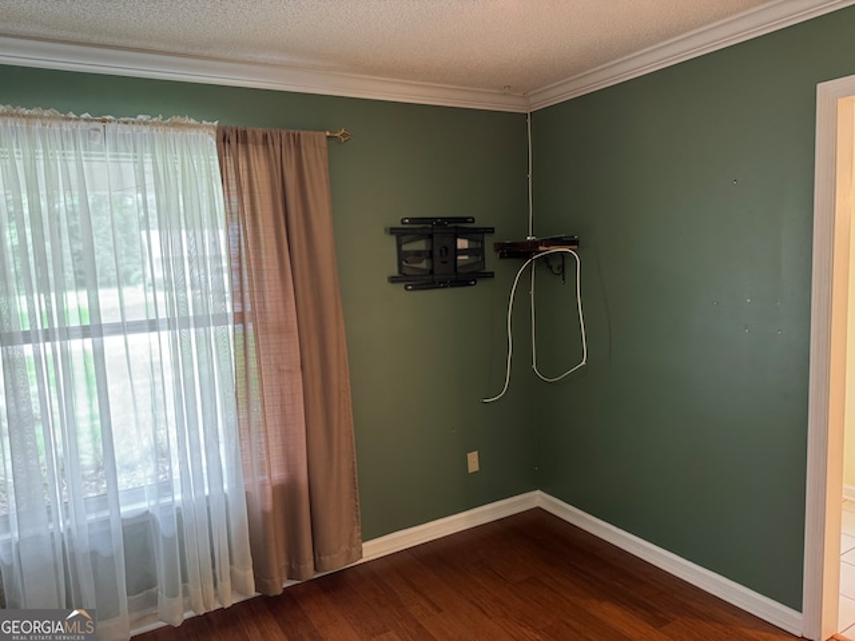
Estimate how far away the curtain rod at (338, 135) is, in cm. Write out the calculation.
Opposite edges: (326, 138), (351, 133)
Physical size ≈ 12.1 cm
Size in pixels = √((351 − 326)² + (138 − 133)²) = 25 px
Focal length ≈ 610 px
Depth = focal length × physical size / size in pixels = 610 × 12.1 / 25 = 295.2 cm
